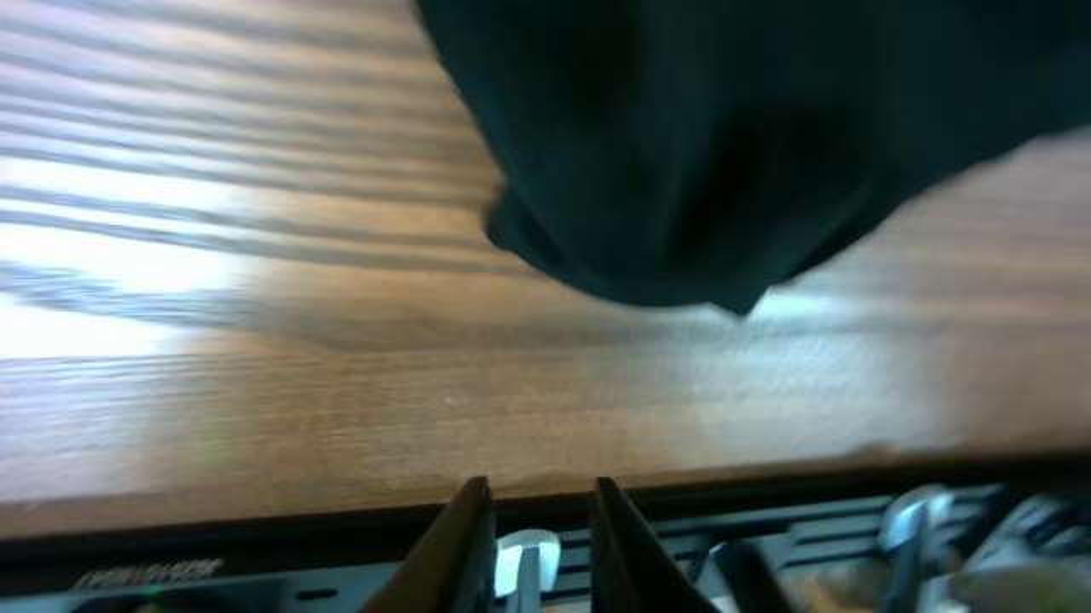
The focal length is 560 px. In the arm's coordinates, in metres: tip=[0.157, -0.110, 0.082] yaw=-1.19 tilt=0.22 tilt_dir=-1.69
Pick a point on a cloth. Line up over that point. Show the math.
Cloth: pixel (718, 130)
Going straight down, the gripper lands at: (486, 255)
Error right in the picture ≈ 0.075 m
Error up in the picture ≈ 0.036 m
Picture right, in the arm's axes = (cos(yaw), sin(yaw)) = (cos(-1.19), sin(-1.19)) = (0.372, -0.928)
Picture up, in the arm's axes = (-sin(yaw), cos(yaw)) = (0.928, 0.372)
Move = error right × picture right + error up × picture up = 0.075 × (0.372, -0.928) + 0.036 × (0.928, 0.372) = (0.061, -0.056) m
Target = tip + move = (0.157, -0.110) + (0.061, -0.056) = (0.218, -0.166) m
Length of the move = √(0.061² + (-0.056)²) = 0.083 m
Lined up before the move (within 0.02 m)? 0.083 ≥ 0.02, so no
